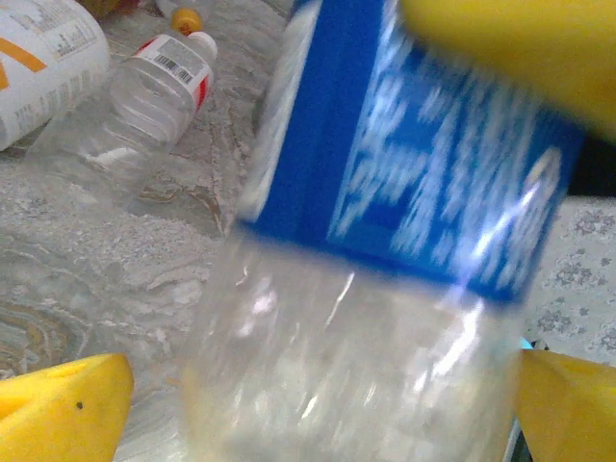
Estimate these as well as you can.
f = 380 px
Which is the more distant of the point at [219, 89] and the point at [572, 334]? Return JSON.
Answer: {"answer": "point at [572, 334]"}
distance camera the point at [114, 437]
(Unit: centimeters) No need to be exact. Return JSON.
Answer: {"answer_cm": 9}
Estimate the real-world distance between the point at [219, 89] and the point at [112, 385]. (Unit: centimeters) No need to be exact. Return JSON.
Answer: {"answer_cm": 38}
